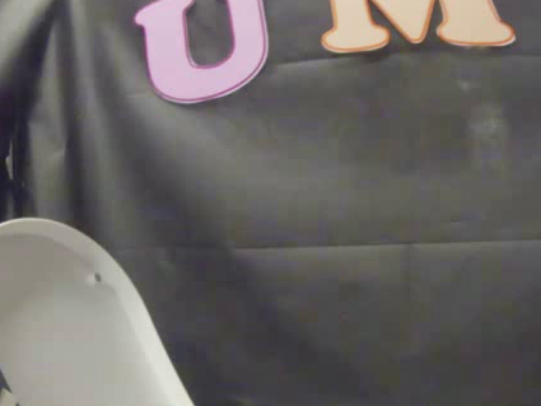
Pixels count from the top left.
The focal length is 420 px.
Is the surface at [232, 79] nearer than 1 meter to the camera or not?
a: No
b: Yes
b: Yes
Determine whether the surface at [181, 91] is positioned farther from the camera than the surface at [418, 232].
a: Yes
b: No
a: Yes
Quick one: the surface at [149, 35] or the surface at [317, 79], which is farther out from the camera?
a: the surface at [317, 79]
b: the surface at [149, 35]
b: the surface at [149, 35]
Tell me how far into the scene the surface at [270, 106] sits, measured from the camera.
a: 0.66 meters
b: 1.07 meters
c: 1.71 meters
a: 0.66 meters
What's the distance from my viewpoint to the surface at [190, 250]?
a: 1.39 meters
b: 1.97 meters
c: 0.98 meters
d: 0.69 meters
d: 0.69 meters
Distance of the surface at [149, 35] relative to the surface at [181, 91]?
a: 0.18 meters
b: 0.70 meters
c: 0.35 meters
a: 0.18 meters
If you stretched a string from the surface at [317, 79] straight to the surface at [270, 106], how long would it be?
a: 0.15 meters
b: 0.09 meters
b: 0.09 meters
